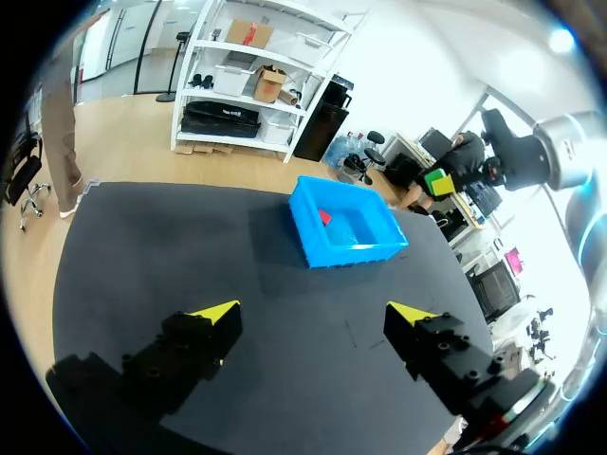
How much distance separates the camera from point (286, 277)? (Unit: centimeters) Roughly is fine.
31 cm
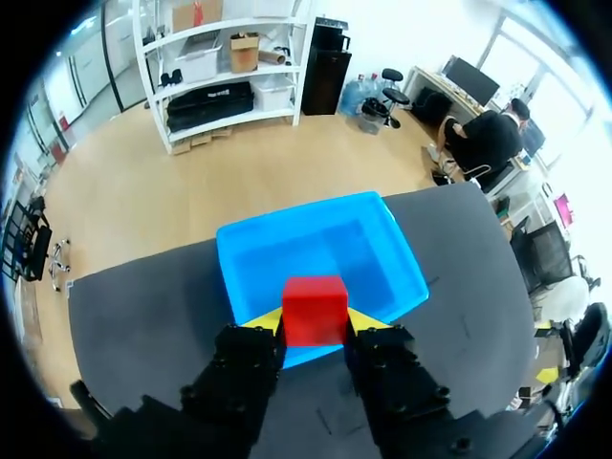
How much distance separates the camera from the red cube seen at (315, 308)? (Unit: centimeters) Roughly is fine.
10 cm
